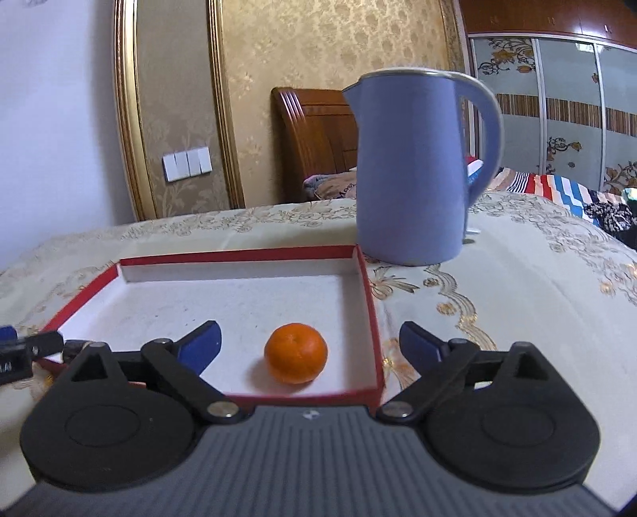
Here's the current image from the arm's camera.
### The left gripper takes the orange located at (296, 352) and the right gripper takes the blue kettle, both held across their width. Which gripper is opened further, right arm or left arm? Format: JSON
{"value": "right arm"}

### Measuring each object's horizontal distance from the right edge of the image, which is farther, the orange located at (296, 352) or the blue kettle? Format: JSON
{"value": "the orange"}

### If this photo were flipped top-to-bottom, which side of the blue kettle would the orange located at (296, 352) be on: right or left? Format: JSON
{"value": "left"}

### If an opening were sized for the orange located at (296, 352) but the blue kettle needed to pass through, would it be too narrow or too wide? Format: JSON
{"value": "too narrow"}

### Suppose a depth sensor's output is colored so far things are bright and near things are dark. Which of the orange located at (296, 352) or the blue kettle shows up darker? Format: JSON
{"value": "the orange"}

